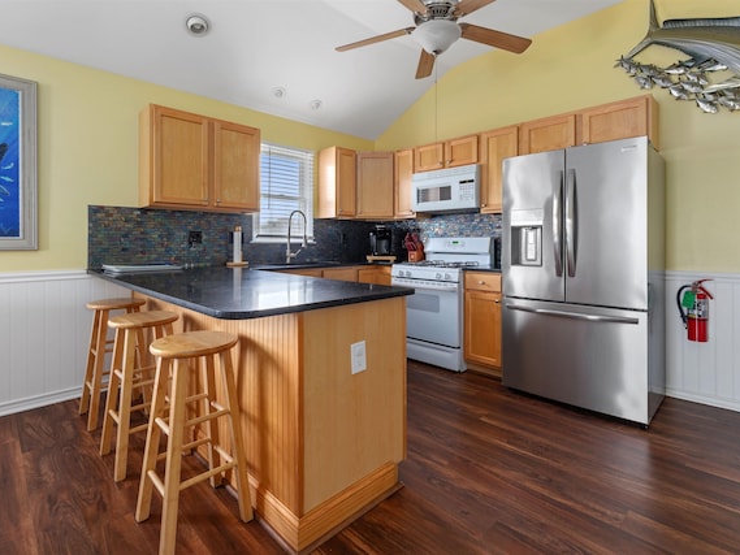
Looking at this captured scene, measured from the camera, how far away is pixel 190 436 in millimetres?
2329

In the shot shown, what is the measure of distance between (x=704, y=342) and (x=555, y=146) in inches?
71.1

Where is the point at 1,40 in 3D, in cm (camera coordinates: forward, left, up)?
(267, 244, 157)

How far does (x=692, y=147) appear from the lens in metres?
2.98

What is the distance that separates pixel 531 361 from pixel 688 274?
4.24 ft

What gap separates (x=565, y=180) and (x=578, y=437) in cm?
167

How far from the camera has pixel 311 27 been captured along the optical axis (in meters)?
3.44

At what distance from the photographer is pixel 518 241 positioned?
313cm

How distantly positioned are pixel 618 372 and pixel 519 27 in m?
3.02

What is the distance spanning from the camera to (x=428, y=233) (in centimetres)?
472

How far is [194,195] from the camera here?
3330 mm

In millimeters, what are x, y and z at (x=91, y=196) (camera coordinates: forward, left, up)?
(3097, 2134, 618)

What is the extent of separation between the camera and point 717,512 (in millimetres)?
1756

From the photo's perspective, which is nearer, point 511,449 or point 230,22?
point 511,449

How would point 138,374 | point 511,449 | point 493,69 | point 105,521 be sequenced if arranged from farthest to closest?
point 493,69 > point 138,374 > point 511,449 > point 105,521

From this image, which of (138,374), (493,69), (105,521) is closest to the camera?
(105,521)

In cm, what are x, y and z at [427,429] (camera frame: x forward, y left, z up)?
(254, -35, -94)

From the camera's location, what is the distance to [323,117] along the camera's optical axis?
4.56m

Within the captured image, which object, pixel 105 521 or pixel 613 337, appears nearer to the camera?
pixel 105 521

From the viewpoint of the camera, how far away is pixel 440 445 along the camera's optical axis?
7.68 ft

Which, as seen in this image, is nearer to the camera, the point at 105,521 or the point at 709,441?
the point at 105,521

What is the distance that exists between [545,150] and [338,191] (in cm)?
214

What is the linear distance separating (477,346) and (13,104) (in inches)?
154
